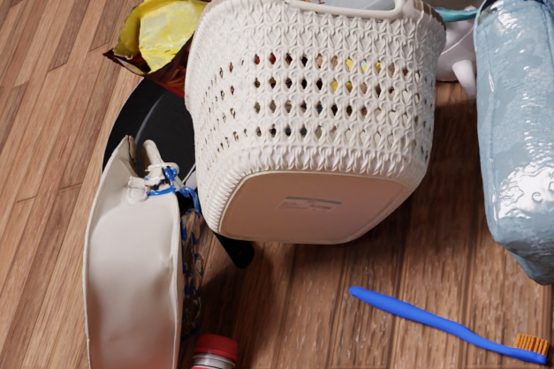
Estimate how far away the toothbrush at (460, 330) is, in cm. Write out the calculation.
Edge pixels: (350, 293), (546, 350)
Physical size across the line of sight ≈ 14.7 cm
Size in pixels = √((546 − 350)² + (350 − 293)²) = 204 px
Focal length ≈ 810 px
Distance = focal length × physical size / size in pixels = 810 × 14.7 / 204 = 58.4 cm
